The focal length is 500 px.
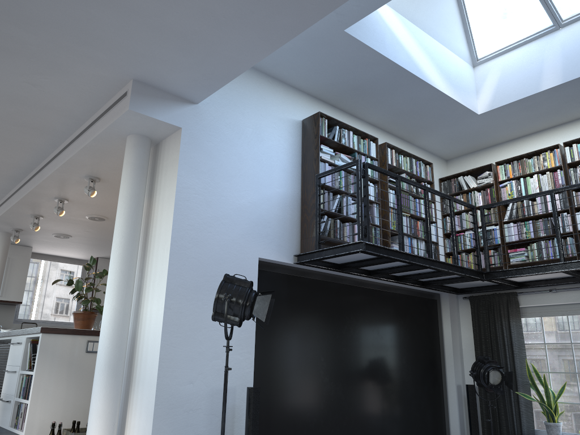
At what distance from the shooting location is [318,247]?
5.10 m

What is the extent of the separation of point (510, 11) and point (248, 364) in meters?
5.01

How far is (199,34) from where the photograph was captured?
12.8 ft

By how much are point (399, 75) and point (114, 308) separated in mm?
3839

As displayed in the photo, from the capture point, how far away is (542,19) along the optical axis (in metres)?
5.93

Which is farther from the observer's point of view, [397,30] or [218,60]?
[397,30]

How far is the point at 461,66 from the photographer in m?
6.46

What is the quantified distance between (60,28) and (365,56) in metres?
2.96

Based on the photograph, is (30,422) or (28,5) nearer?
(28,5)

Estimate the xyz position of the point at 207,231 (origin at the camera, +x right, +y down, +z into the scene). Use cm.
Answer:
(-77, 32, 469)

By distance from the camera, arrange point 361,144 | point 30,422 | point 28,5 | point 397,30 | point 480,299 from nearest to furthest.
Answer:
1. point 28,5
2. point 30,422
3. point 397,30
4. point 361,144
5. point 480,299

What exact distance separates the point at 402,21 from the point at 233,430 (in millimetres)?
4616

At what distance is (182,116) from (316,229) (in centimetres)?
174

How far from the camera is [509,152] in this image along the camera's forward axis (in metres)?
7.16

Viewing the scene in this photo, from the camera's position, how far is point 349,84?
5.84 m

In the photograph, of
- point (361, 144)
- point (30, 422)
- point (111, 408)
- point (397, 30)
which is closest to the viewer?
point (111, 408)

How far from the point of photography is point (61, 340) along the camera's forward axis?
5.19 metres

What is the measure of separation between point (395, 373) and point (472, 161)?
3.39 meters

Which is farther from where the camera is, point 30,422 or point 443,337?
point 443,337

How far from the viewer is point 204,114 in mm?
4979

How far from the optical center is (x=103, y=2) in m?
3.58

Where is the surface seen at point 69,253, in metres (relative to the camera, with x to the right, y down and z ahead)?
(-4.60, 1.17, 10.48)

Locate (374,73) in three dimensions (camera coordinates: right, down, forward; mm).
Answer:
(943, -1384, 5627)
